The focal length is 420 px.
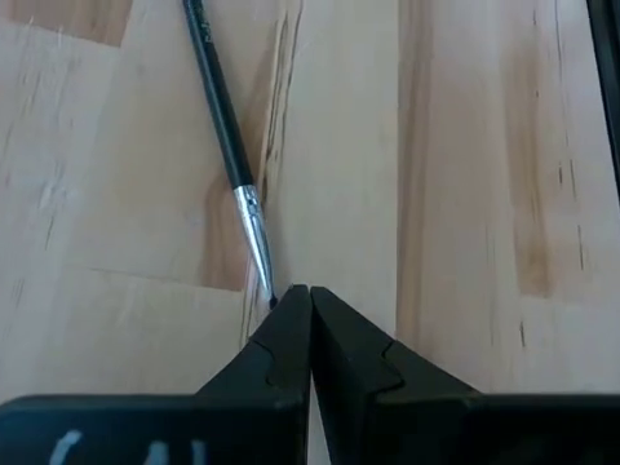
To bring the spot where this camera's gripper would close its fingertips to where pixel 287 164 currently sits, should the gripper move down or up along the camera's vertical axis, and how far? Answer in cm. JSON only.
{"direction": "up", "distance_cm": 3.8}

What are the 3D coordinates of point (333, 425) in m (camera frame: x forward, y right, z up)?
(0.080, 0.004, -0.037)

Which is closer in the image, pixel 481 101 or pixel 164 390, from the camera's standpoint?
pixel 164 390

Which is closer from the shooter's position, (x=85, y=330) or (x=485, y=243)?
(x=85, y=330)

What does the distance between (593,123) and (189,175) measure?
0.146 meters

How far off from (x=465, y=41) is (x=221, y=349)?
5.08 inches

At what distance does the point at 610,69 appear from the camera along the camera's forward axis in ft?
0.560

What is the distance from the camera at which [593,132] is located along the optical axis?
0.158 meters

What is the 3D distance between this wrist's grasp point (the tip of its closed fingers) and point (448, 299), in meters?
0.038

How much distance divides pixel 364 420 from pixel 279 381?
0.015 metres

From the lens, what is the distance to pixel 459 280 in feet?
0.397

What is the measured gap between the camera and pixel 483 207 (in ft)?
0.430

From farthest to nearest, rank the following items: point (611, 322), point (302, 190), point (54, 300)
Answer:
point (611, 322) → point (302, 190) → point (54, 300)

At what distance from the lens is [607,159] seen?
15.6cm

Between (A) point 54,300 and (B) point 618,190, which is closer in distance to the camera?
(A) point 54,300

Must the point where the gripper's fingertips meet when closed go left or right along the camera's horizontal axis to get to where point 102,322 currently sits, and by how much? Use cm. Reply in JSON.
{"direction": "left", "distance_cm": 4.6}

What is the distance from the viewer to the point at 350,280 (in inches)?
4.33

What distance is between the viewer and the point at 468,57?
146mm

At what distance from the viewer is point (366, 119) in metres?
0.125

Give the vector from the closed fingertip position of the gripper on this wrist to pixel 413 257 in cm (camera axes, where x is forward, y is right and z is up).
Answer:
(0.8, 2.7, 1.3)

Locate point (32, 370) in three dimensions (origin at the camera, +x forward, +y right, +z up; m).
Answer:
(0.081, -0.057, -0.029)

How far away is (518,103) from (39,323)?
15.7 centimetres

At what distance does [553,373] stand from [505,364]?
0.017 m

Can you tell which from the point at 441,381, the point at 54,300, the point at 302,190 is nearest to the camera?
the point at 441,381

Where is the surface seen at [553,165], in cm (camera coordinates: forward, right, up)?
(14.6, 8.1, 2.2)

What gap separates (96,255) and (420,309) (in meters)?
0.082

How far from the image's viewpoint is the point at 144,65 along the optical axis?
0.105 m
